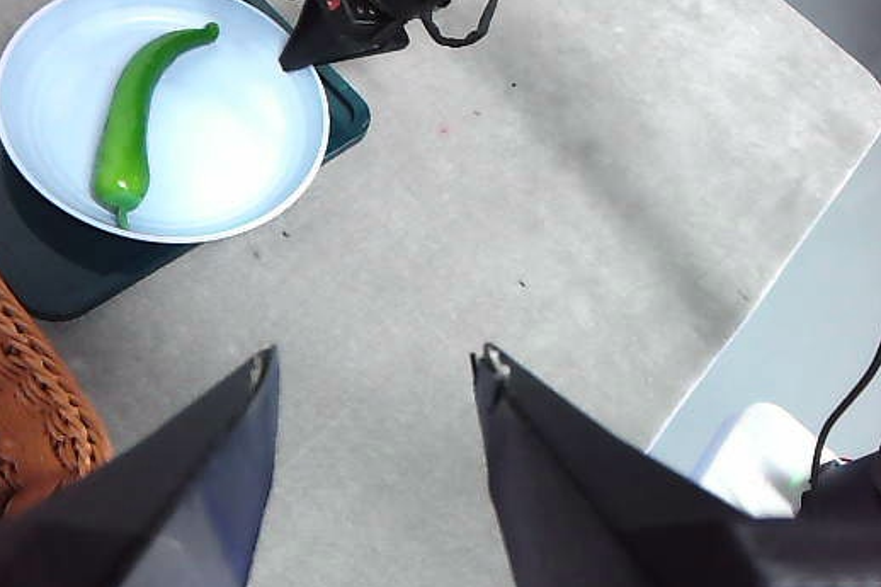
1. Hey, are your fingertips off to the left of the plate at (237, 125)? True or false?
False
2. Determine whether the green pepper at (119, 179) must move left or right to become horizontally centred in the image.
Right
